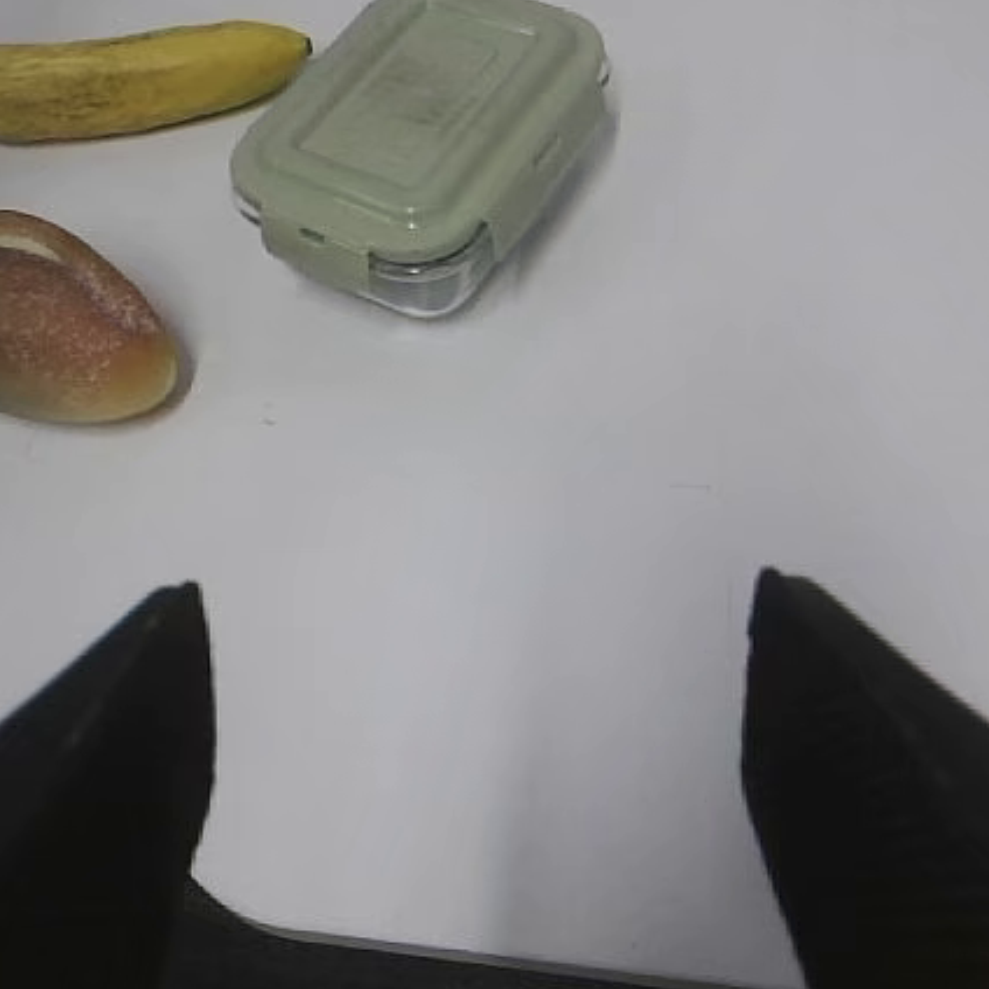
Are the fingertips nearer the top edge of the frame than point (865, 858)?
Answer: yes
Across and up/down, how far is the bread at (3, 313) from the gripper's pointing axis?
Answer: left: 147 mm and down: 47 mm
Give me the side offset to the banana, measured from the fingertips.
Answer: left: 151 mm
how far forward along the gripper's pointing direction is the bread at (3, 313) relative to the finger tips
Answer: 254 mm
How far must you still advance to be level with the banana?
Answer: 394 mm
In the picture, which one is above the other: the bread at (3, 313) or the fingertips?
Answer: the bread at (3, 313)
